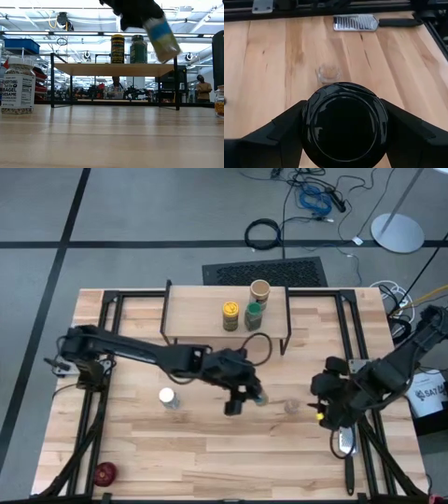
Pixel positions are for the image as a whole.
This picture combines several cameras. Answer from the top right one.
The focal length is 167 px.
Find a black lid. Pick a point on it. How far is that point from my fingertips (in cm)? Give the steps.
Where the fingertips would meet: pixel (342, 108), depth ≈ 11.0 cm
Black lid: pixel (345, 121), depth ≈ 7.8 cm
Ahead = object depth − fingertip depth = 7.8 − 11.0 = -3.2 cm
Right of the fingertips ≈ -0.1 cm
Down from the fingertips ≈ 0.1 cm
Total distance = √(ahead² + right² + down²) = √((-3.2)² + (-0.1)² + 0.1²) = 3.2 cm
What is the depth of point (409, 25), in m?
0.425
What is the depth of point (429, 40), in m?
0.408
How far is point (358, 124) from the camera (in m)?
0.077
